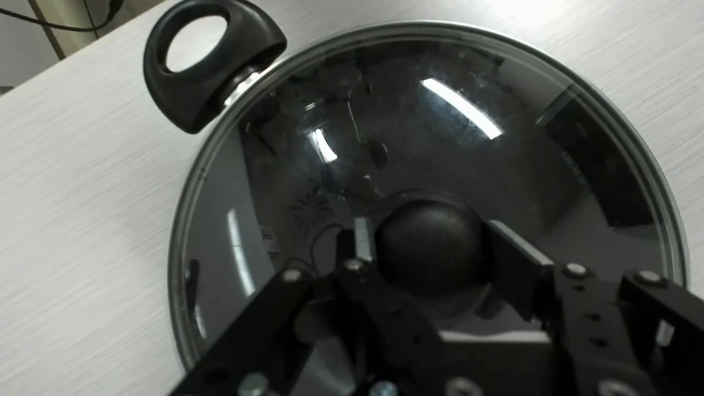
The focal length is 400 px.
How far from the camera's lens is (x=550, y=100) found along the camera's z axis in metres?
0.216

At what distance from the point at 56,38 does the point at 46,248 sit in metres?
1.100

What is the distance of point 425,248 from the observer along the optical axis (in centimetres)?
15.5

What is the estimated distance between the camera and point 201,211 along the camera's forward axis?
0.220 meters

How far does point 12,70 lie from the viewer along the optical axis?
36.46 inches

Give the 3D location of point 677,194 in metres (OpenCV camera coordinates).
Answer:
(0.252, -0.004, 0.315)

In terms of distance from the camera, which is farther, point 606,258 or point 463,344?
point 606,258

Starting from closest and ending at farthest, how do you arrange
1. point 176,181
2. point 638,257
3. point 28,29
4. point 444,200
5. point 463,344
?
point 463,344, point 444,200, point 638,257, point 176,181, point 28,29

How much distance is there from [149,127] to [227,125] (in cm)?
14.2

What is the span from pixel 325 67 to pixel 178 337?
0.541 ft

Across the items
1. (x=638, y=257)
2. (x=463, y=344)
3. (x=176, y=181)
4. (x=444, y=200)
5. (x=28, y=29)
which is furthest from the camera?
(x=28, y=29)

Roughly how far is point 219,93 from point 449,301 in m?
0.164

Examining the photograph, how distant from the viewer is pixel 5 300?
0.316 meters

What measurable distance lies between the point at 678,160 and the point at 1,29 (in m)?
1.377

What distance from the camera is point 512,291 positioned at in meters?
0.140

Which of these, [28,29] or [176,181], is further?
[28,29]

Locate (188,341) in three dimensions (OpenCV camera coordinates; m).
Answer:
(-0.085, 0.073, 0.208)

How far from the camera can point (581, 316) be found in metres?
0.096

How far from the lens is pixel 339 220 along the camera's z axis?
0.703ft

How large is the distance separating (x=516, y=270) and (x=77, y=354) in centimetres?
33.1

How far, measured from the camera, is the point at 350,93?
0.226 meters

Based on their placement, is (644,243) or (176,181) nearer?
(644,243)

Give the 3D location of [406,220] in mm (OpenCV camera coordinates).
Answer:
(21, 8, 159)
